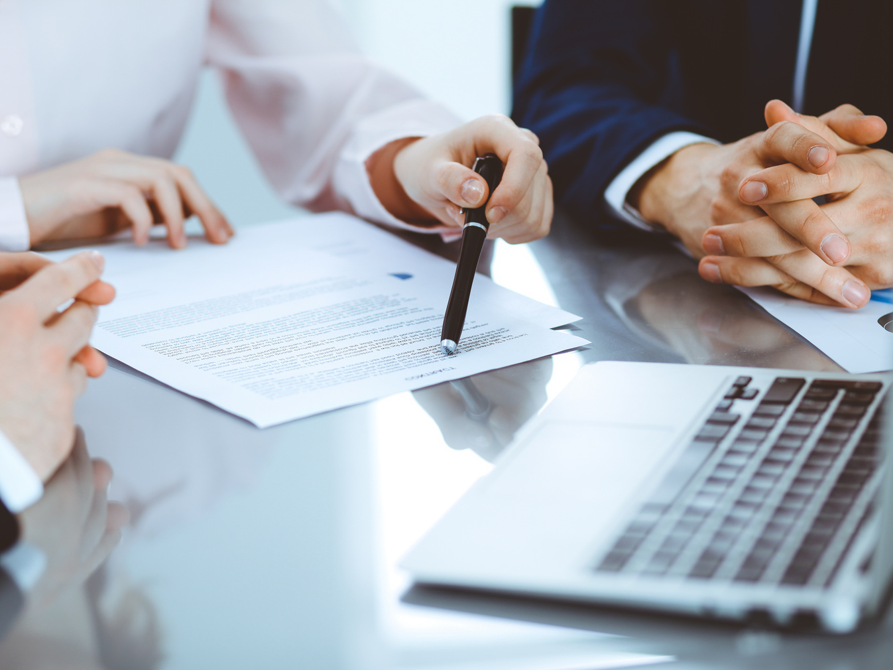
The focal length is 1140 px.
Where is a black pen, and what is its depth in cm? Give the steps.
Location: (469, 256)
Opposite edges: (447, 353), (492, 154)
Size in the image = √((492 - 447)² + (353 - 154)²) = 204 px
Physical size ≈ 10.7 cm
Depth = focal length · physical size / size in the image = 1140 · 10.7 / 204 = 59.8 cm
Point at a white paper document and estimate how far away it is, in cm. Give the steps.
Location: (305, 320)
Opposite edges: (49, 255), (583, 340)
Size in the image = √((583 - 49)² + (340 - 255)²) = 541 px
Physical size ≈ 28.7 cm
Depth = focal length · physical size / size in the image = 1140 · 28.7 / 541 = 60.5 cm
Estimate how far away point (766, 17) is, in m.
0.865
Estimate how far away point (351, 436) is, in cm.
49.4
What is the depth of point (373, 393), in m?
0.522
